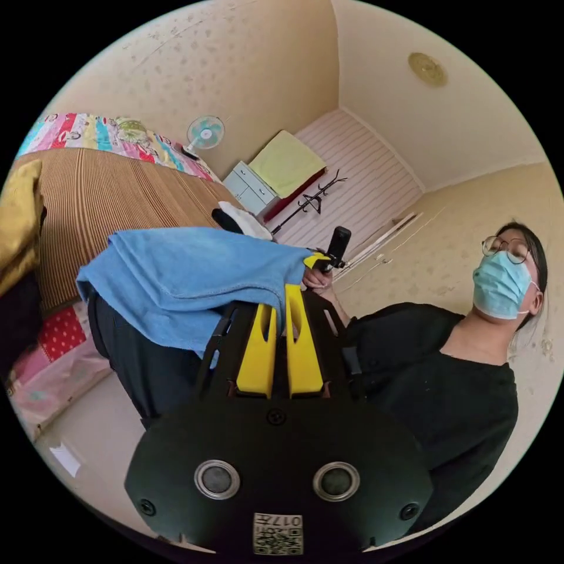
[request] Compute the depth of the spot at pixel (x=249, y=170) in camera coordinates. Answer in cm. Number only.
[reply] 279.3
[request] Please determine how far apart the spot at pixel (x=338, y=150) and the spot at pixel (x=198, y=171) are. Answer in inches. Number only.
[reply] 123.8
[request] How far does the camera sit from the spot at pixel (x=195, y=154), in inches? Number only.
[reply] 63.4
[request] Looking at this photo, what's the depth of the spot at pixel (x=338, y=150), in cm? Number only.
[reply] 285.0
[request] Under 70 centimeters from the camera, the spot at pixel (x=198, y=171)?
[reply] no
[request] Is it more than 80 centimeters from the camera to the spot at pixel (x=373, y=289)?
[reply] yes
